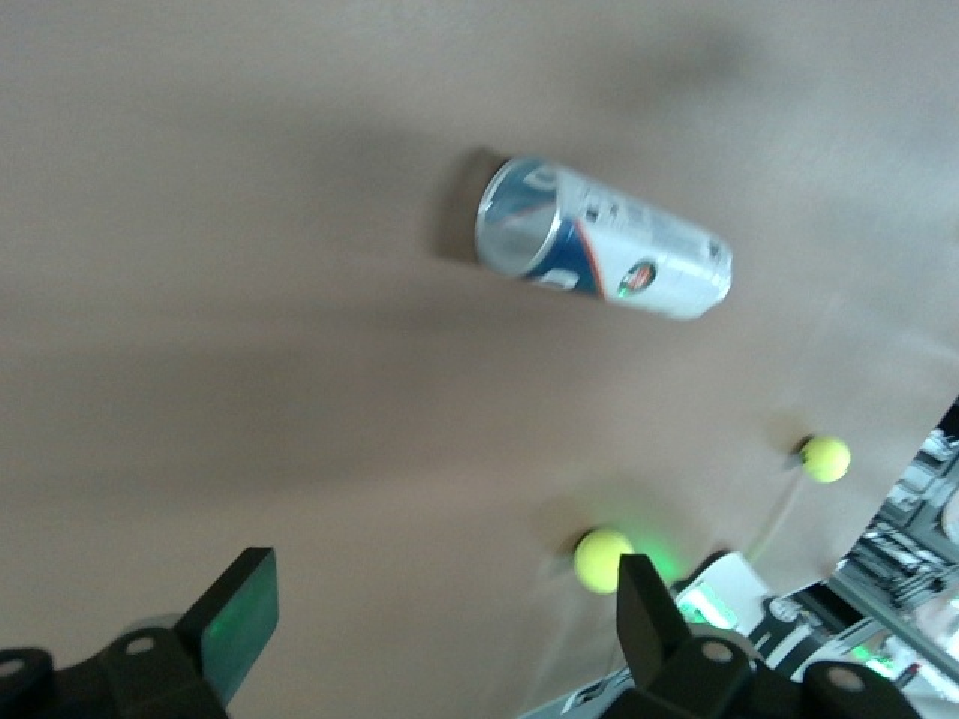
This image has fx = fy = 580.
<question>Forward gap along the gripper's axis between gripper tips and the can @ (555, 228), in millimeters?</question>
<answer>197</answer>
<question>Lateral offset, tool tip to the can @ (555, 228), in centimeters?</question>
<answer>5.3 to the right</answer>
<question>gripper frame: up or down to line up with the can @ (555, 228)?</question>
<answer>up</answer>
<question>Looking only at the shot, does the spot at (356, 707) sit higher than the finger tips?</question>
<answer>no</answer>
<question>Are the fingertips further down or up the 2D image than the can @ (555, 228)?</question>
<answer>down</answer>
